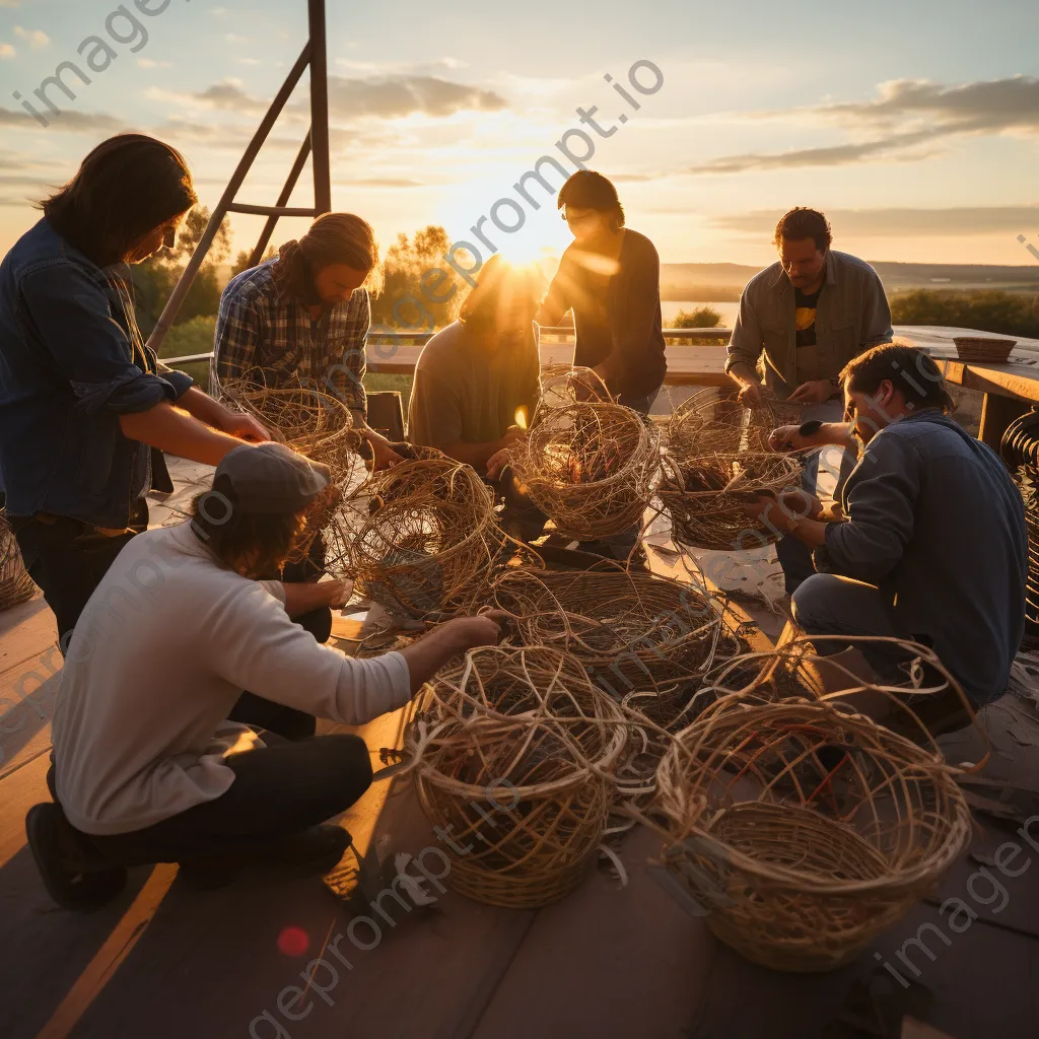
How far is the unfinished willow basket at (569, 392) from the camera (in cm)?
336.9
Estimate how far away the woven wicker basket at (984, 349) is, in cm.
401.6
